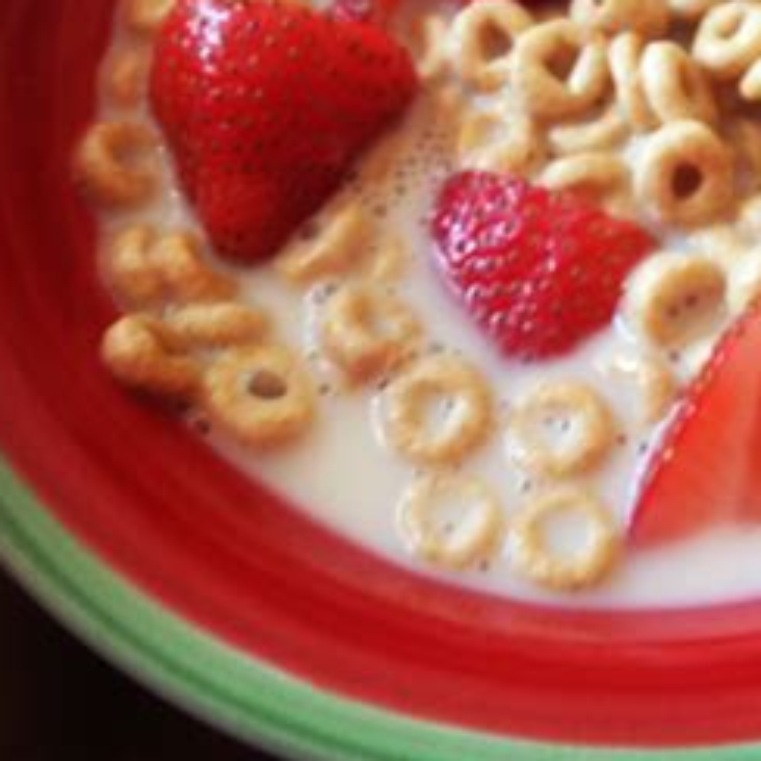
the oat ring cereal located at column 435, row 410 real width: 1.3 centimetres
